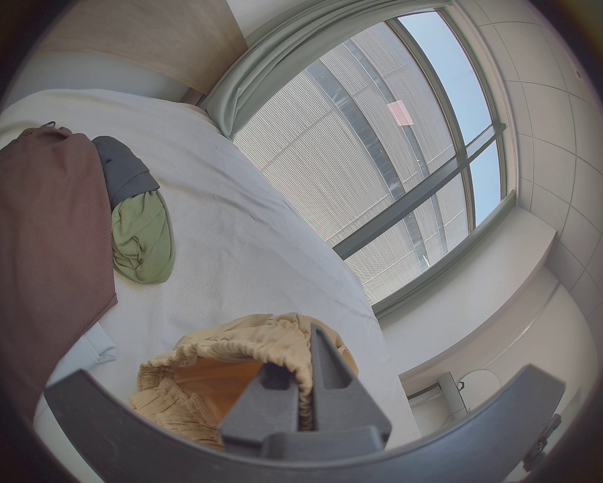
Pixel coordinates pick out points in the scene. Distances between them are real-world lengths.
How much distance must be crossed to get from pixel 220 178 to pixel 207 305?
0.43 m

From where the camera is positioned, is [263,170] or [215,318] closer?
[215,318]

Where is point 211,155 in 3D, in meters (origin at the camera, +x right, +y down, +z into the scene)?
(-0.340, -0.327, 0.526)

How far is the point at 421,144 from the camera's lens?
1.09m

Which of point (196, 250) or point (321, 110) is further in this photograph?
point (321, 110)

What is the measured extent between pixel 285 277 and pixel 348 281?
784 mm

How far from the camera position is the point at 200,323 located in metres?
0.20

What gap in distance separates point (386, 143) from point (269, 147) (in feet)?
2.98

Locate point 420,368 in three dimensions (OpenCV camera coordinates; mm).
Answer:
(1334, 1410, 1260)

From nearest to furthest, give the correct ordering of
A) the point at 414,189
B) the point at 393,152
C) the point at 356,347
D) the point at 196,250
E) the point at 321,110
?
the point at 196,250 → the point at 356,347 → the point at 321,110 → the point at 393,152 → the point at 414,189

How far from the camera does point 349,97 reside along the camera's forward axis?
88.7 centimetres

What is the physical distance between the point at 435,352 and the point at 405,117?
7.345 feet

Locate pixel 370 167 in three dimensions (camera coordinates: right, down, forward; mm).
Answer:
(556, -605, 1185)

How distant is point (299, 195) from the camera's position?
1249mm

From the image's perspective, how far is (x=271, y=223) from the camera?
637 mm

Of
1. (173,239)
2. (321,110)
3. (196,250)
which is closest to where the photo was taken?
(173,239)

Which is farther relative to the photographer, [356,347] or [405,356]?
[405,356]

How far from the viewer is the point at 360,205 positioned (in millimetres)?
1359

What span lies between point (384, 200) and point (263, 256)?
132.3cm

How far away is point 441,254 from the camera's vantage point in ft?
5.48

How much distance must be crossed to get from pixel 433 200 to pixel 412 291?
41.76 inches

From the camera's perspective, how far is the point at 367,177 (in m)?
1.23

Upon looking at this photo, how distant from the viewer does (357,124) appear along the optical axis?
39.26 inches
